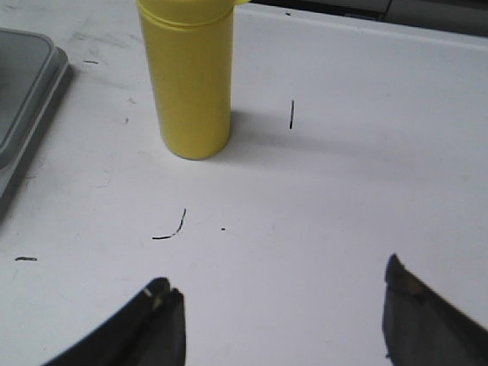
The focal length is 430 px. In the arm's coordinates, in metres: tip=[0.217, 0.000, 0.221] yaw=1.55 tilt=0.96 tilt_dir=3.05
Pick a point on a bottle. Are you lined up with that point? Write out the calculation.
Bottle: pixel (185, 23)
Spot straight below the gripper: below the image
Gap right in the image ≈ -0.051 m
Gap up in the image ≈ 0.194 m
Image right, in the arm's axes = (cos(yaw), sin(yaw)) = (cos(1.55), sin(1.55)) = (0.021, 1.000)
Image up, in the arm's axes = (-sin(yaw), cos(yaw)) = (-1.000, 0.021)
Move = gap right · image right + gap up · image up = -0.051 · (0.021, 1.000) + 0.194 · (-1.000, 0.021) = (-0.195, -0.047) m
Target = tip + move = (0.217, 0.000) + (-0.195, -0.047) = (0.022, -0.047) m
Distance to move = √((-0.195)² + (-0.047)²) = 0.201 m
Lined up (within 0.02 m)? 0.201 ≥ 0.02, so no
